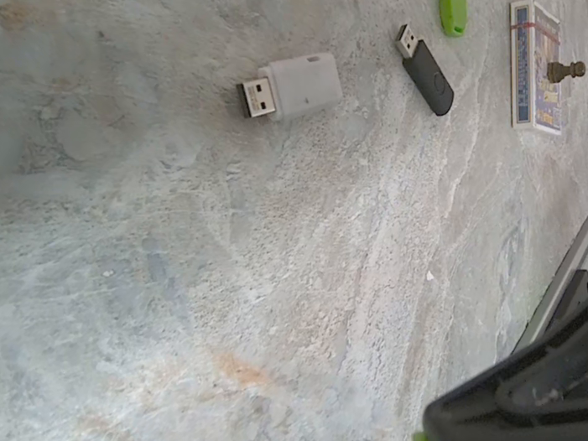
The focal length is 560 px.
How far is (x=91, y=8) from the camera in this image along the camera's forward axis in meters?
0.17

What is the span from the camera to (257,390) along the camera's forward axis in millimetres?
219

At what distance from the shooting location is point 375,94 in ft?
0.86

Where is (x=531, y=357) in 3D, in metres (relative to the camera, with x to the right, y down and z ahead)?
(0.047, 0.026, 0.107)

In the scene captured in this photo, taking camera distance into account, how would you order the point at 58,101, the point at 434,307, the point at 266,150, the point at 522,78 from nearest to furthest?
the point at 58,101 < the point at 266,150 < the point at 434,307 < the point at 522,78

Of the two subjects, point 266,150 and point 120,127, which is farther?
point 266,150

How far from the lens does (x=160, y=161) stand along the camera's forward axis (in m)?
0.19

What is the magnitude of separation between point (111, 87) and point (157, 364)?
0.253ft

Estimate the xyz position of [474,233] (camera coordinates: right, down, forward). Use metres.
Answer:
(0.110, 0.009, 0.333)

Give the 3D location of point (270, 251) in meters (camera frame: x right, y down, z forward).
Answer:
(-0.006, 0.011, 0.222)

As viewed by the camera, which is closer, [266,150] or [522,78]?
[266,150]

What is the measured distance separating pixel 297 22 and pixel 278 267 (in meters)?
0.09

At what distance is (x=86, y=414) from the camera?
0.584ft

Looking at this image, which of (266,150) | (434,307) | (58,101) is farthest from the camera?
(434,307)

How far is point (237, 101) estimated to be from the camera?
21.0 cm

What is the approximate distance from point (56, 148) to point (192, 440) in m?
0.09

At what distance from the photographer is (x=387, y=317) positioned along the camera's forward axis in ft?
0.89

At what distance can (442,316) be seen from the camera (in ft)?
1.01

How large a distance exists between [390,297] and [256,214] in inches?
3.52

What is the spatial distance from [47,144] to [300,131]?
0.294 feet

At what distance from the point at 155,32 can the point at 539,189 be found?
1.042 feet

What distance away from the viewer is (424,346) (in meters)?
0.29

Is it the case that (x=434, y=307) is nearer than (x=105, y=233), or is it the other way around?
(x=105, y=233)
